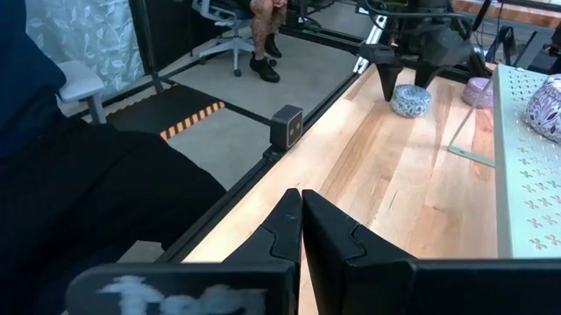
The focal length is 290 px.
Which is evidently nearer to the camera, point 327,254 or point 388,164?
point 327,254

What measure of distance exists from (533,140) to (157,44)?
95.98 inches

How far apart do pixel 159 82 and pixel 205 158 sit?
101.2 cm

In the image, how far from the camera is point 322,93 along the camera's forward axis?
7.367 ft

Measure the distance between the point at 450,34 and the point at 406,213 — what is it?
278mm

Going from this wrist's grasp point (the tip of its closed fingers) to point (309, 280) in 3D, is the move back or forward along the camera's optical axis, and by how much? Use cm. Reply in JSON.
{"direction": "forward", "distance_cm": 15.5}

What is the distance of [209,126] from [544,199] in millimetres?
1766

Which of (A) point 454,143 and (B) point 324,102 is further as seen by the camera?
(B) point 324,102

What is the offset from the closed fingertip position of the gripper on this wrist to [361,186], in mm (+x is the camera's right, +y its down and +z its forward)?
(95, 19, 252)

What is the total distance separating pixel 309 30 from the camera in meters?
0.76

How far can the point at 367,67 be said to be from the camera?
649 millimetres

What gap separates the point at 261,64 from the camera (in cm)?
227.5

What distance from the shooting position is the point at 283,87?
2267 millimetres

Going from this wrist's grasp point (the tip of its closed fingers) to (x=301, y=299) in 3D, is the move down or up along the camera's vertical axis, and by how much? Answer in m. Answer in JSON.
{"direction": "down", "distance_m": 0.107}

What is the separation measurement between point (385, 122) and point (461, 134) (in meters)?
0.13

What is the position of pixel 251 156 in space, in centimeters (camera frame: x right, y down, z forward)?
(-15.3, -0.7, 162.7)

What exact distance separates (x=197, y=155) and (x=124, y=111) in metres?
0.70

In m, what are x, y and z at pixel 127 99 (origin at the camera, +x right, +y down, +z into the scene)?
(-1.068, -0.412, 2.012)

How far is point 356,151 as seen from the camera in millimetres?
415

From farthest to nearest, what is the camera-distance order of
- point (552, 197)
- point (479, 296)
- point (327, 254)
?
point (552, 197)
point (327, 254)
point (479, 296)

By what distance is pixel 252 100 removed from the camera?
2099 millimetres

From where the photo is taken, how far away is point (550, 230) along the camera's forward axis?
157 mm

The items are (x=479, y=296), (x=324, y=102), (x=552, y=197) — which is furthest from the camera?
(x=324, y=102)

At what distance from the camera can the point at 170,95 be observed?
81.83 inches

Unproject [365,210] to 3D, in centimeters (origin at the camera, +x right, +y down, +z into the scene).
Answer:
(10.2, 6.2, 33.3)

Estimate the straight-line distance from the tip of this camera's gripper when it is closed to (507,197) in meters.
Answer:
0.15

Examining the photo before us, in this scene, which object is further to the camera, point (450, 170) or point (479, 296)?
point (450, 170)
